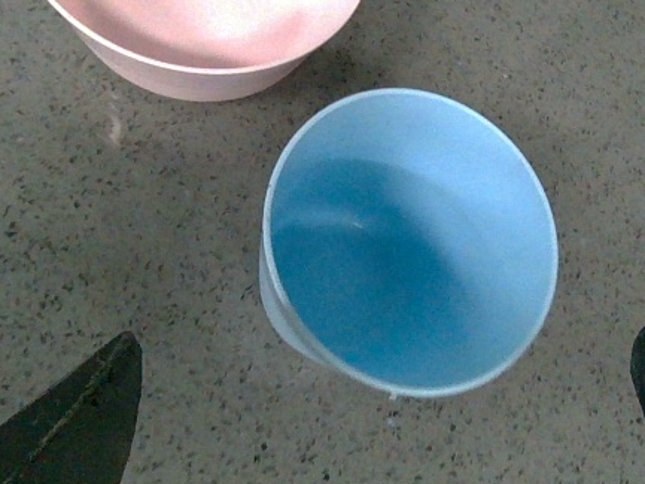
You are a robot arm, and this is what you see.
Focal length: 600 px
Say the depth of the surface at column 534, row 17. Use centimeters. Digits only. 27.6
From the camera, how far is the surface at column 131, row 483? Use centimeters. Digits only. 18.6
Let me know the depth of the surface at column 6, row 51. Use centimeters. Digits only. 21.1
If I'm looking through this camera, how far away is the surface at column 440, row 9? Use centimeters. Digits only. 26.3
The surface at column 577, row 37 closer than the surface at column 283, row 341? Nope.
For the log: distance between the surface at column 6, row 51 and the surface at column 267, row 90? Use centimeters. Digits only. 9.4
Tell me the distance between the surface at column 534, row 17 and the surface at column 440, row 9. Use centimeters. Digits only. 5.0
